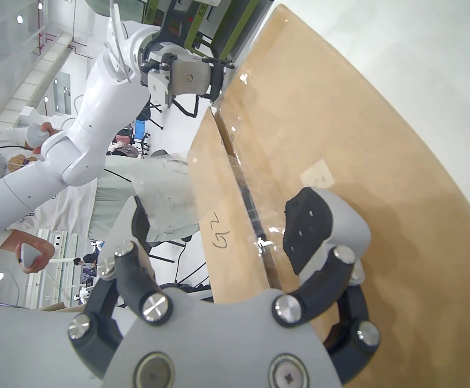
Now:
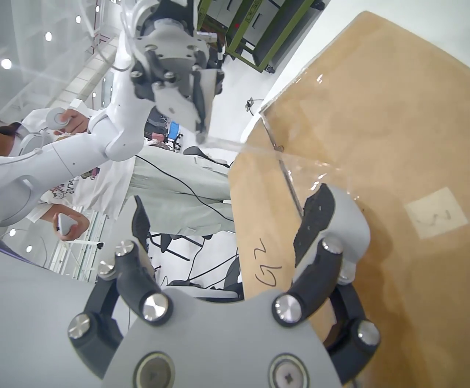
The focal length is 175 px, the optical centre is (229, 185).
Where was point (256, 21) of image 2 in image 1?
[210, 14]
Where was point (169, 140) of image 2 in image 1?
[136, 141]
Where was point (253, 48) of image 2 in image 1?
[210, 41]
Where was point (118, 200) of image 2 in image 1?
[85, 217]
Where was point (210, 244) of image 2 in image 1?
[192, 244]
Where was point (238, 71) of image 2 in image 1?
hidden
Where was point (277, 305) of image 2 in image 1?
on the gripper
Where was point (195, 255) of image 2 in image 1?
[179, 256]
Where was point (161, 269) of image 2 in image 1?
hidden
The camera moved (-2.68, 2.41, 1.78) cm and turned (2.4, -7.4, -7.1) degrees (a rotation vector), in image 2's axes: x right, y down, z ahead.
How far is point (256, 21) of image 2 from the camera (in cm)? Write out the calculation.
Same point in image 1: (210, 14)
Lens distortion: too large to triangulate
Depth: about 133.5 cm
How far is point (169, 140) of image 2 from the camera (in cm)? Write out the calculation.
Same point in image 1: (136, 141)
Lens distortion: small
Without the rotation = (136, 141) rotated by (-2.4, 7.4, 7.1) degrees = (169, 142)
Shift in y = 142 - 140 = 2 px, too small to triangulate
Depth: about 392.1 cm
